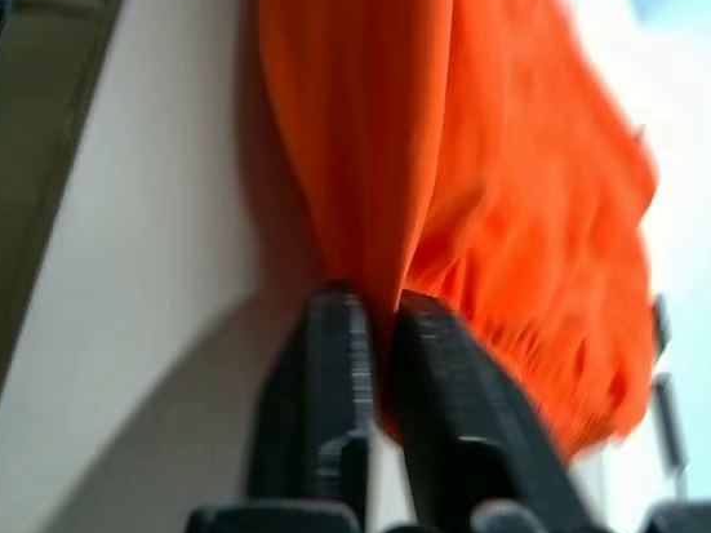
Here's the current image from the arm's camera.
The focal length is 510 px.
farther from camera (point <696, 515> vs point <145, 429>):
Point <145, 429>.
3D dist point <629, 323> to point <649, 178>:
3.6 inches.
which nearer point <182, 49> or point <629, 323>:
Point <182, 49>.
